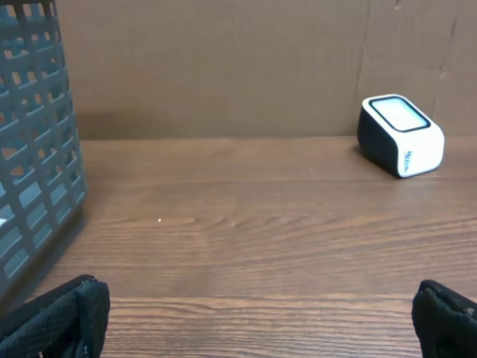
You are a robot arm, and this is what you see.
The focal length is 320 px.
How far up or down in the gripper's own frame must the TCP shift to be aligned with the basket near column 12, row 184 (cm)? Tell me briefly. Move the gripper 4.3 cm down.
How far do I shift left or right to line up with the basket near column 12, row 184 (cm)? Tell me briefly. My estimate is 19.4 cm to the left.
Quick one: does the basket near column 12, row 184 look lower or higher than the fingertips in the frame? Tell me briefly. The basket near column 12, row 184 is higher in the frame.
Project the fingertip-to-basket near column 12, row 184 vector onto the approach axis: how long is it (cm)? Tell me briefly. Close to 15.5 cm.
